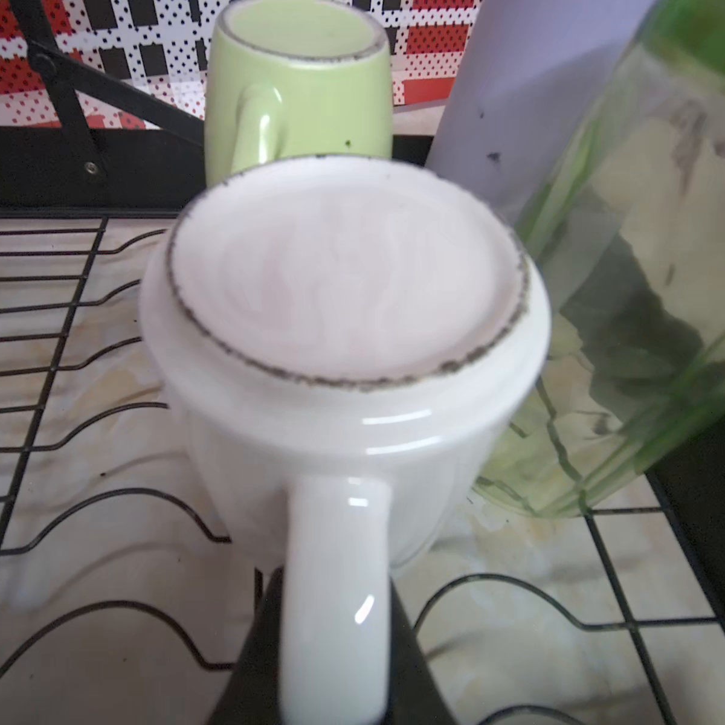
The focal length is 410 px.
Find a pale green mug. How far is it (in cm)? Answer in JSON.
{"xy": [298, 66], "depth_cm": 12.2}
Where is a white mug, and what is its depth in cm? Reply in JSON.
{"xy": [347, 310], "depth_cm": 6.6}
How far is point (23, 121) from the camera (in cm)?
33.0
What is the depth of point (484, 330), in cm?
6.5
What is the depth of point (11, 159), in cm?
21.5
